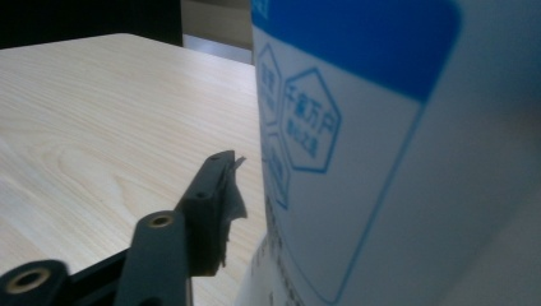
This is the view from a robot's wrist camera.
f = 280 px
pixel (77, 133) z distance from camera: 28.3 centimetres
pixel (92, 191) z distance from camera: 21.5 centimetres
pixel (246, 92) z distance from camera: 41.0 centimetres
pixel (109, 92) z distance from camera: 37.0 centimetres
